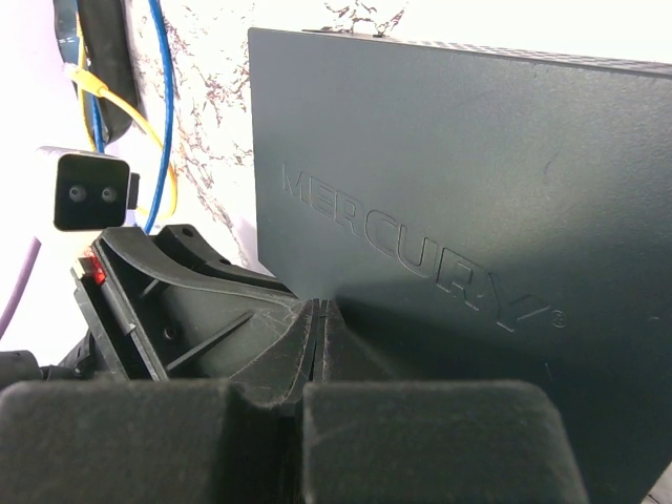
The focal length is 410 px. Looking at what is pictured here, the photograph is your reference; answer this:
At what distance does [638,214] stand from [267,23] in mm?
172

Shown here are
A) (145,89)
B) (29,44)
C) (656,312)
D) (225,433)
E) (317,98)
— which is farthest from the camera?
(29,44)

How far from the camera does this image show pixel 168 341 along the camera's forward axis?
0.619 ft

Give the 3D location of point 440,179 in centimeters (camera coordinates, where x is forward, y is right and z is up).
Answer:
(9.5, 2.3, 1.7)

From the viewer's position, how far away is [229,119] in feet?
0.789

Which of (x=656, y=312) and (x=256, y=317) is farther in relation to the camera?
(x=256, y=317)

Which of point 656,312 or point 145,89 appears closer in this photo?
point 656,312

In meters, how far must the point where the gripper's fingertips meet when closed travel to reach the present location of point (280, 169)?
0.054

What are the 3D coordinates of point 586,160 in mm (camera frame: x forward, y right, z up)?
(69, 42, 16)

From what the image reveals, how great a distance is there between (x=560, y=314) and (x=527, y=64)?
0.155 feet

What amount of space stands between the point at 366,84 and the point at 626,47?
0.184 ft

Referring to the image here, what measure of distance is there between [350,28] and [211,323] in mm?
133

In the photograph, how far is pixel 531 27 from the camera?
0.310 ft

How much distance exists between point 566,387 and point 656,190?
43 millimetres

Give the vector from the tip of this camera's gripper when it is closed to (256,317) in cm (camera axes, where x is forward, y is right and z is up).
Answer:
(2.7, -2.9, -0.7)

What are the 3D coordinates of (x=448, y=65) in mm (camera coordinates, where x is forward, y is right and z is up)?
(85, 23, 39)

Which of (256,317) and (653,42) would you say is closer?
(653,42)

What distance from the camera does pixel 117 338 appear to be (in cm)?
19.5

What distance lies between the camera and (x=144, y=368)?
0.644 feet

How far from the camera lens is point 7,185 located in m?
0.510

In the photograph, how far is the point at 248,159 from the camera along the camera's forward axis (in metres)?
0.235

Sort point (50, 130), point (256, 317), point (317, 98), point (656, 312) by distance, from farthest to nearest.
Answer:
point (50, 130), point (256, 317), point (317, 98), point (656, 312)

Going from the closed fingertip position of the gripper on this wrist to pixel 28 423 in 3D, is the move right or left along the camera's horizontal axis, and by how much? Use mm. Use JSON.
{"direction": "left", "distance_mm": 18}

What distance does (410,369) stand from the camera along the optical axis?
0.124m

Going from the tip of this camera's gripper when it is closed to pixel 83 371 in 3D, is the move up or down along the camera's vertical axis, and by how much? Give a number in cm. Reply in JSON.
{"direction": "down", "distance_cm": 4.3}

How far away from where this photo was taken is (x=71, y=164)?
212 mm

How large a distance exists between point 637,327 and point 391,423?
0.198 feet
